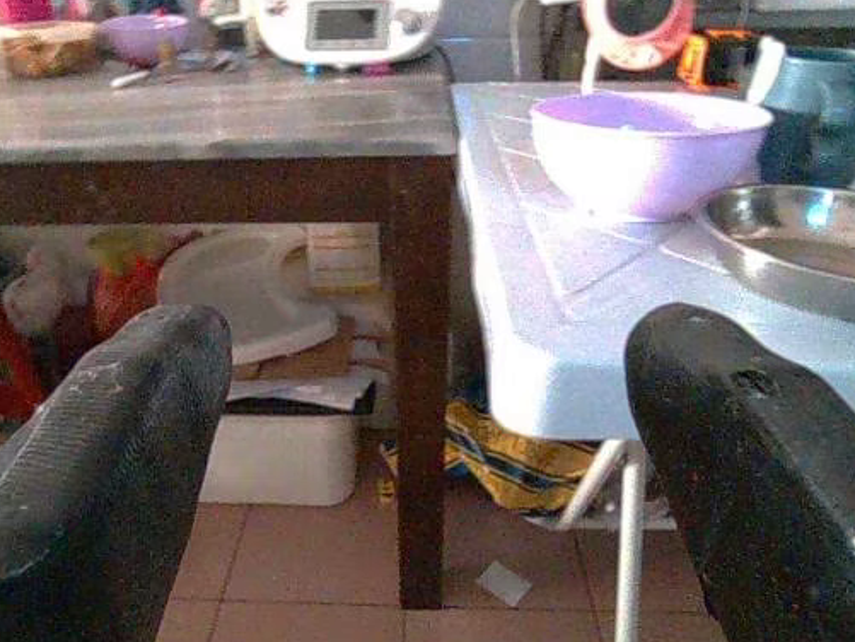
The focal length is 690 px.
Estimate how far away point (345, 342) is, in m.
1.079
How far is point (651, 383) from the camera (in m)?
0.092
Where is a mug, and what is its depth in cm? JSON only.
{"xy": [823, 94], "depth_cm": 40.2}
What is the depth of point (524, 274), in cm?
35.5
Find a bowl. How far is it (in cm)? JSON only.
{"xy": [633, 157], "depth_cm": 37.3}
